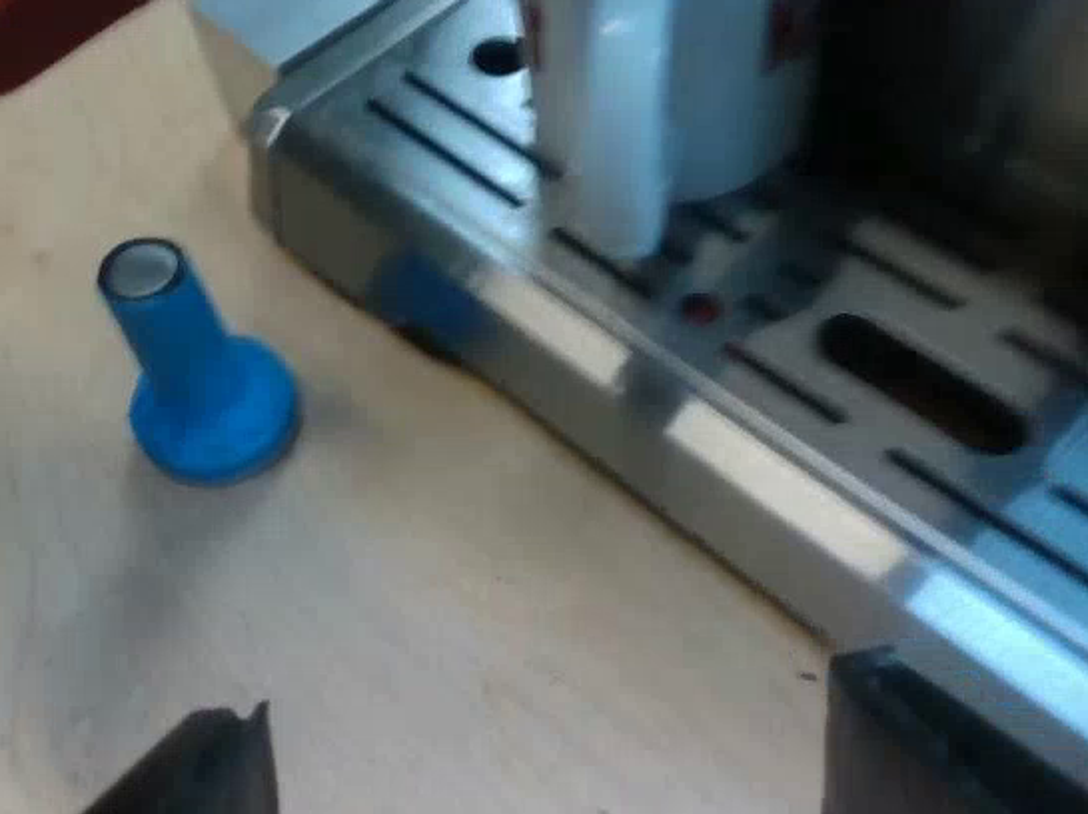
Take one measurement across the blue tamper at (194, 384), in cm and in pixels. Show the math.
Physical size ≈ 7.3 cm
Endpoints: (98, 281), (269, 466)
Apparent size = sqrt((269 - 98)^2 + (466 - 281)^2) = 252 px
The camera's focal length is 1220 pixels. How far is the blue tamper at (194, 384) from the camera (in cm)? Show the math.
Depth = focal length * physical size / apparent size = 1220 * 7.3 / 252 = 35.3 cm
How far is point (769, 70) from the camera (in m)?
0.307
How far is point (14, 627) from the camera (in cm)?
34.9
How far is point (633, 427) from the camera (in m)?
0.314
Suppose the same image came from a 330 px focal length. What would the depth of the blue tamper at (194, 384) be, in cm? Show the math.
Depth = focal length * physical size / apparent size = 330 * 7.3 / 252 = 9.6 cm
